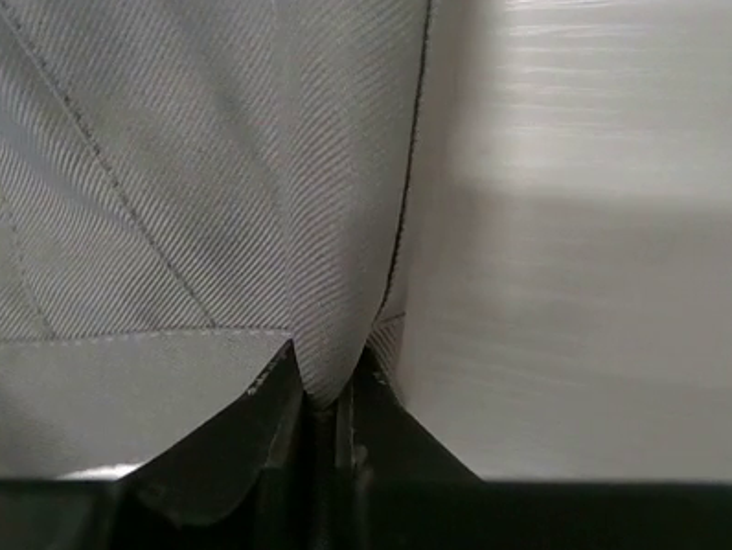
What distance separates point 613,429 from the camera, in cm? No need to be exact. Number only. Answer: 15
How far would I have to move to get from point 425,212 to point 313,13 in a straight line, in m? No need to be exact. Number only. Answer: 0.04
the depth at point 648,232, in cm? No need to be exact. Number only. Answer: 12
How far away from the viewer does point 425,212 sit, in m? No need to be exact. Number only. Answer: 0.14
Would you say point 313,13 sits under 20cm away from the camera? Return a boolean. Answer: True
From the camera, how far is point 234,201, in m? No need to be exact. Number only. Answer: 0.15
